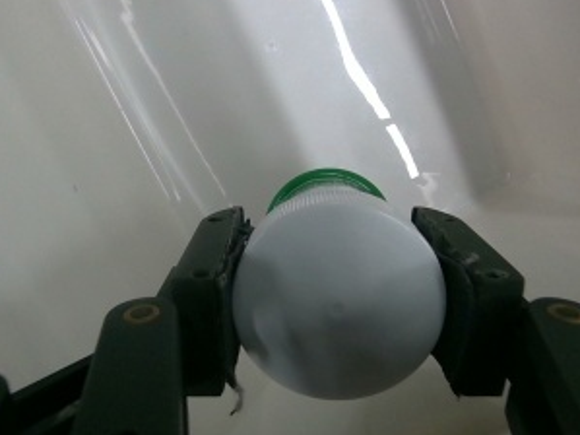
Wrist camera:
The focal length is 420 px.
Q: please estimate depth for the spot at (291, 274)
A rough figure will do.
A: 3 in
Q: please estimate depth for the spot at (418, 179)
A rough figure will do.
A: 8 in
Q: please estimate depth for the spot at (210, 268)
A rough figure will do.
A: 3 in
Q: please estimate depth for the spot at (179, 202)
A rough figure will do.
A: 8 in
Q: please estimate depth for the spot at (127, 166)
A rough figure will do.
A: 7 in
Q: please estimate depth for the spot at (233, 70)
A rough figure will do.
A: 7 in
